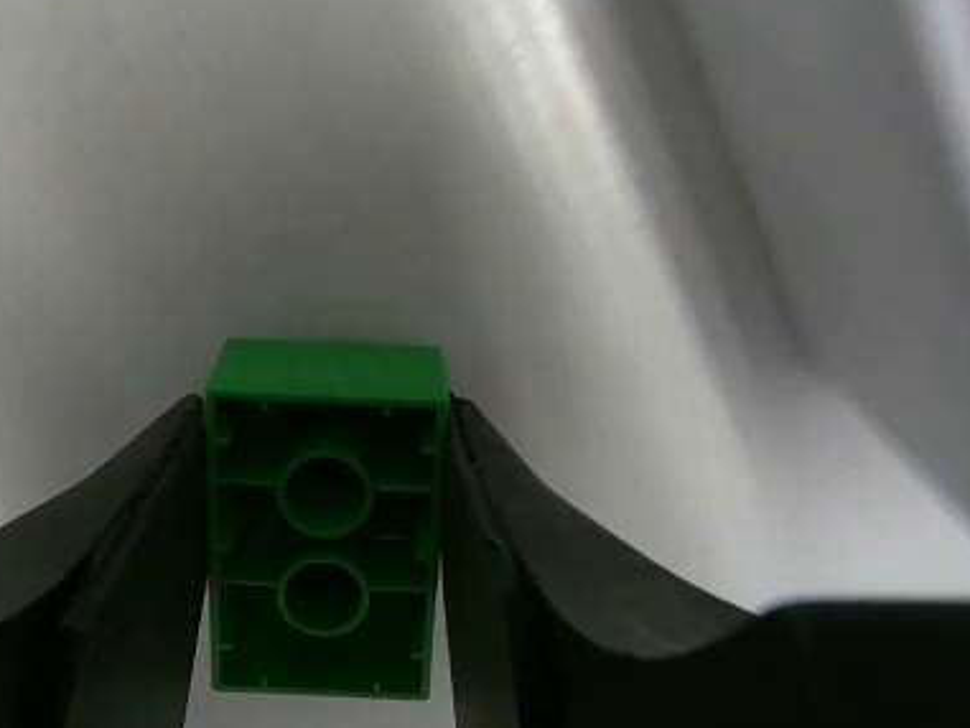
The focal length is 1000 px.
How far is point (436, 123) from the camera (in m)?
0.140
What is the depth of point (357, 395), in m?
0.129
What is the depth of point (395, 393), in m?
0.130
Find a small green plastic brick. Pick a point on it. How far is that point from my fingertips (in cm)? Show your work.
Where the fingertips would meet: at (327, 421), depth ≈ 14.9 cm
Small green plastic brick: at (327, 434), depth ≈ 13.5 cm
Forward = object depth - fingertip depth = 13.5 - 14.9 = -1.4 cm
Right of the fingertips ≈ 0.1 cm
Down from the fingertips ≈ 0.0 cm
Straight-line distance = √(forward² + right² + down²) = √((-1.4)² + 0.1² + 0.0²) = 1.4 cm
